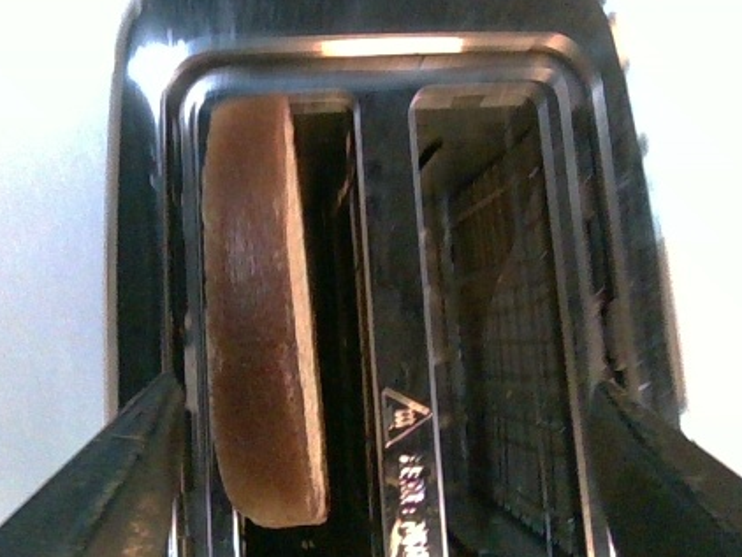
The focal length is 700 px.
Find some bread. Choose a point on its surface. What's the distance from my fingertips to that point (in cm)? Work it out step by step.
Where the fingertips would meet: pixel (380, 402), depth ≈ 10.0 cm
Bread: pixel (261, 336), depth ≈ 14.6 cm
Forward = object depth − fingertip depth = 14.6 − 10.0 = 4.6 cm
Right of the fingertips ≈ -2.1 cm
Down from the fingertips ≈ -0.3 cm
Total distance = √(forward² + right² + down²) = √(4.6² + (-2.1)² + (-0.3)²) = 5.1 cm
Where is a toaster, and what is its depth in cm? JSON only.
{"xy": [389, 62], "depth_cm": 19.7}
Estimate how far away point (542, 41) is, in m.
0.200
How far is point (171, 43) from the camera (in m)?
0.195
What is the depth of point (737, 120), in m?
0.413
